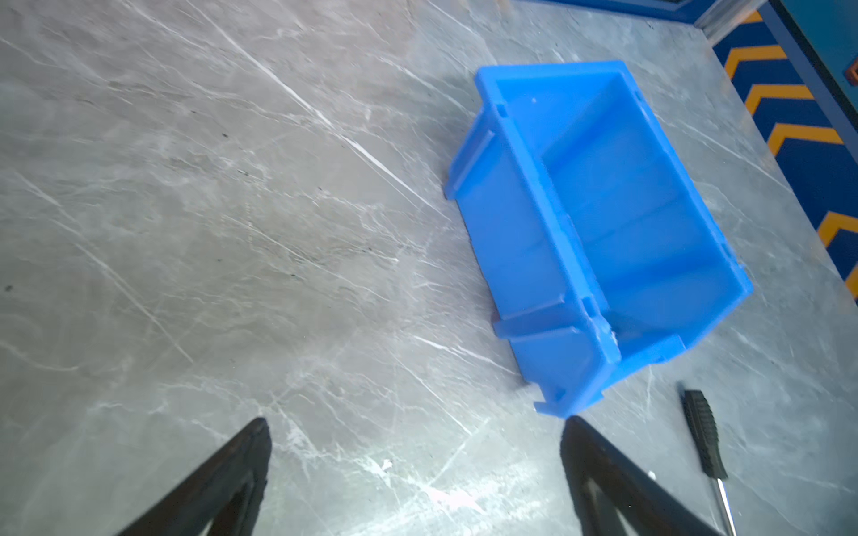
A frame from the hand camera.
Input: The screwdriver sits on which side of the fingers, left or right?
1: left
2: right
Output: 2
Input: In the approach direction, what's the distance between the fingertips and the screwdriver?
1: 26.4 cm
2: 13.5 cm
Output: 2
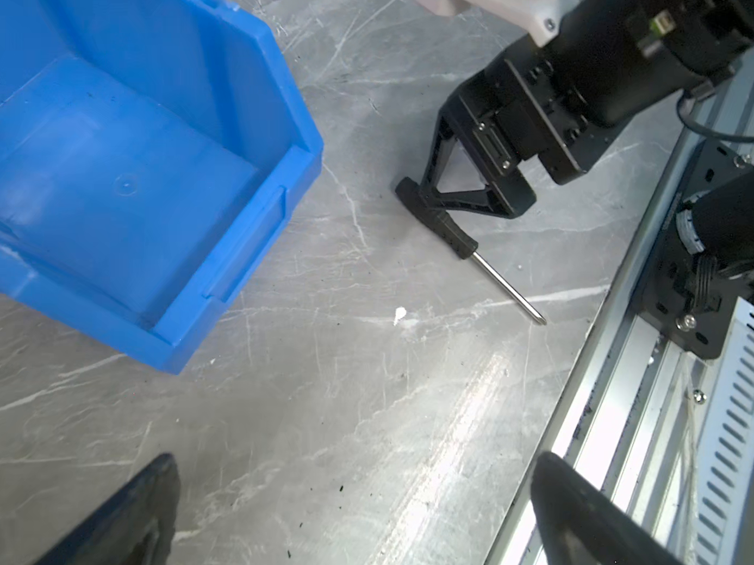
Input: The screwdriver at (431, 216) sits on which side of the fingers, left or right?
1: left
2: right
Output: 2
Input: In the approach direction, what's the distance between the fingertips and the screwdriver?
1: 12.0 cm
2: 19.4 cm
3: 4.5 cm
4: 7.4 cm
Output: 2
